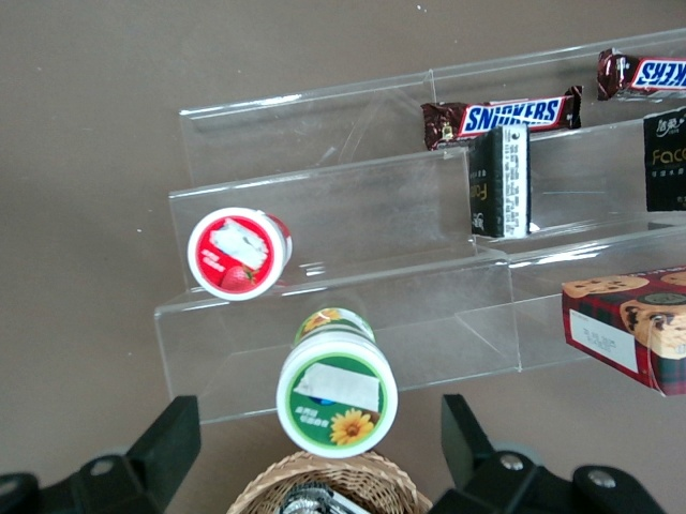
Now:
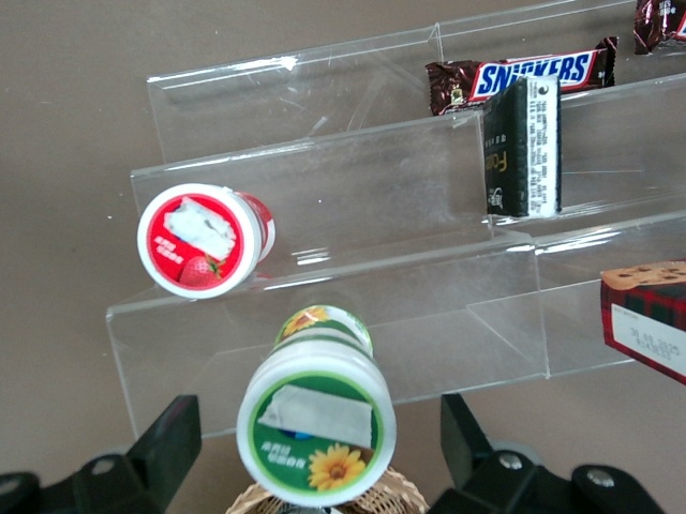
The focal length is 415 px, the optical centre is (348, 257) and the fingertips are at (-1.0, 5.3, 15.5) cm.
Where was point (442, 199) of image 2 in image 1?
[433, 221]
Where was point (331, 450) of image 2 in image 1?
[348, 413]
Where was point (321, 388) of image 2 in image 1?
[342, 365]
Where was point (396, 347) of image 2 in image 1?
[394, 343]
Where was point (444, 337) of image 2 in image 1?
[434, 336]
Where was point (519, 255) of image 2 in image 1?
[496, 268]
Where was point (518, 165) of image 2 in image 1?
[495, 195]
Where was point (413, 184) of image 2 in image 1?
[409, 208]
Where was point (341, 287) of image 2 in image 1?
[348, 294]
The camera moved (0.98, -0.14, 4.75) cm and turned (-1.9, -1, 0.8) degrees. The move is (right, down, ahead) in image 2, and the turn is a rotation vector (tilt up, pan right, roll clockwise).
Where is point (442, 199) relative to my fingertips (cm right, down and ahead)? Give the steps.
Match in image 1: (433, 221)
Lens distortion: small
Without the rotation = (433, 221) rotated by (1.9, 1, -0.8) degrees = (440, 206)
Shift in y = 206 − 199 = 7 px, too small to triangulate
Depth by eye ≈ 28.1 cm
Right of the camera = (x − centre x) × depth ÷ focal length = (442 − 348) × 28.1 ÷ 415 = 6.4 cm
Down from the camera = (y − centre y) × depth ÷ focal length = (199 − 257) × 28.1 ÷ 415 = -3.9 cm
From the fingertips = (right, down, depth) − fingertips = (6.4, -3.9, 28.1) − (-1.0, 5.3, 15.5) = (7.4, -9.2, 12.6) cm
Between the fingers? no
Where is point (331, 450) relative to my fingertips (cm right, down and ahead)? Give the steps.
Match in image 1: (348, 413)
Lens distortion: small
Without the rotation = (348, 413) rotated by (1.9, 1, -0.8) degrees = (357, 397)
Shift in y = 397 − 450 = -53 px
Pixels from centre = 397 − 257 = 140 px
Depth = (focal length × move down − pixels from centre × move ahead) ÷ shift = (415 × (-0.14) − 140 × 4.75) ÷ (-53) = (-58.1 − 665) ÷ (-53) = -723.1 ÷ (-53) = 13.6 cm
Right of the camera = (x − centre x) × depth ÷ focal length = (331 − 348) × 13.6 ÷ 415 = -0.6 cm
Down from the camera = (y − centre y) × depth ÷ focal length = (450 − 257) × 13.6 ÷ 415 = 6.3 cm
From the fingertips = (right, down, depth) − fingertips = (-0.6, 6.3, 13.6) − (-1.0, 5.3, 15.5) = (0.4, 1.0, -1.9) cm
Between the fingers? yes
